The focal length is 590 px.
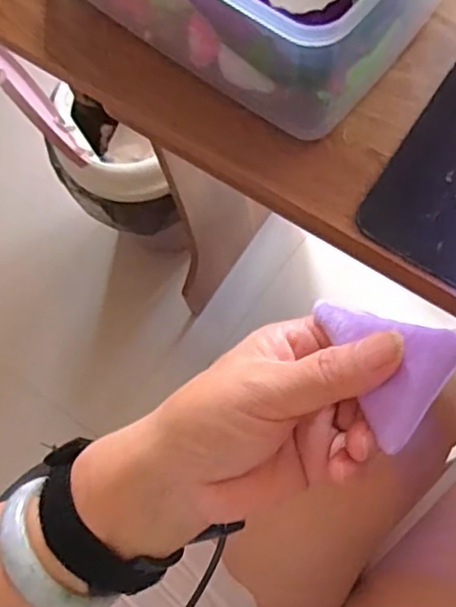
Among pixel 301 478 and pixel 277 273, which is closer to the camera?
pixel 301 478

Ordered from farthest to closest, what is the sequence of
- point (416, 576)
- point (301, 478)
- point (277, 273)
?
point (277, 273), point (416, 576), point (301, 478)

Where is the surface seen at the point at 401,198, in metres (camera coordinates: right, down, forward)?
(0.113, -0.065, 0.372)

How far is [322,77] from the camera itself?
344mm

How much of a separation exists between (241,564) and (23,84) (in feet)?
2.43

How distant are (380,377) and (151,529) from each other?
12.1 centimetres

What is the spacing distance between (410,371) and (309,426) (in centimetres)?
6.5

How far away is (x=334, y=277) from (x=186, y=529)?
0.94 metres

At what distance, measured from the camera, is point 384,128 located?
0.39 meters

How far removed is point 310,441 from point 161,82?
27.4cm

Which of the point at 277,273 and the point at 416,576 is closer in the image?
the point at 416,576

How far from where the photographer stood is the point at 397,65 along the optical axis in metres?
0.41

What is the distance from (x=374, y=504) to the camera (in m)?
0.42

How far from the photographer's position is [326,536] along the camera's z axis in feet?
1.39

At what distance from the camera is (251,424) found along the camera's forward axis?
221mm

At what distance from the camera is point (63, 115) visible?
0.92 m

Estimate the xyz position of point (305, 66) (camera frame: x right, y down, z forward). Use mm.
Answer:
(46, -128, 337)

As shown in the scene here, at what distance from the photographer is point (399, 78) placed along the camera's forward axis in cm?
40.2

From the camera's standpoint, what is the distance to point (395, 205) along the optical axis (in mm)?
371

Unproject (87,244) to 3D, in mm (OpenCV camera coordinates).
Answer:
(-266, -109, 1233)

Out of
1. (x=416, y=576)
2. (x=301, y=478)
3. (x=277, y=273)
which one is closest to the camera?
(x=301, y=478)

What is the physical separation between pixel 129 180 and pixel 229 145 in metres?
0.48
